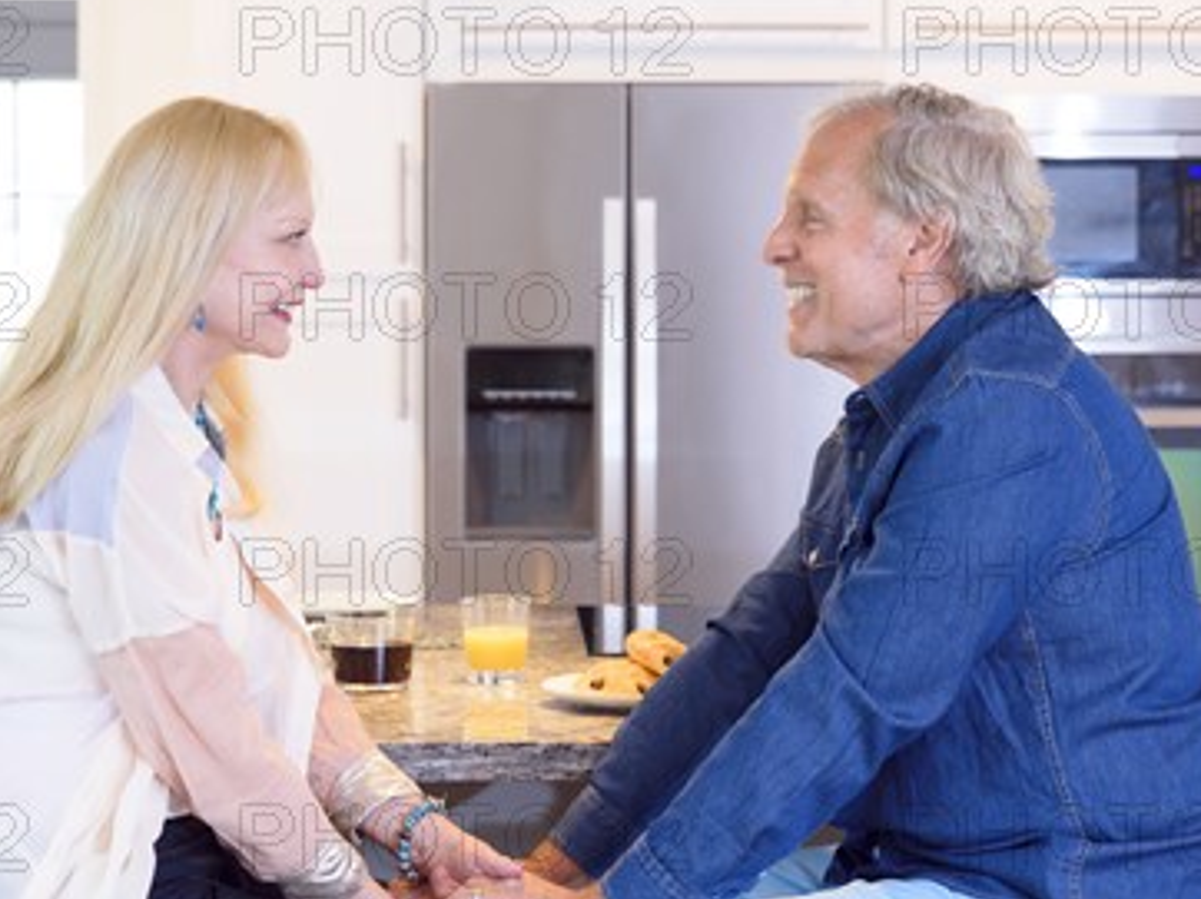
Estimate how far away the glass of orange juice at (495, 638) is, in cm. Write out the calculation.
Endpoints: (495, 594), (495, 683)
True span ≈ 9.3 cm
Span in pixels = 683 - 594 = 89 px
Focal length ≈ 2190 px
Depth = focal length · true span / span in pixels = 2190 · 9.3 / 89 = 228.8 cm
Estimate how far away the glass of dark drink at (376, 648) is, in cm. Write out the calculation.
Endpoints: (325, 646), (415, 646)
True span ≈ 9.2 cm
Span in pixels = 415 - 325 = 90 px
Depth = focal length · true span / span in pixels = 2190 · 9.2 / 90 = 223.9 cm
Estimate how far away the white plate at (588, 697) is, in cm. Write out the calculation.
Endpoints: (544, 679), (628, 710)
True span ≈ 8.8 cm
Span in pixels = √((628 - 544)² + (710 - 679)²) = 90 px
Depth = focal length · true span / span in pixels = 2190 · 8.8 / 90 = 214.1 cm
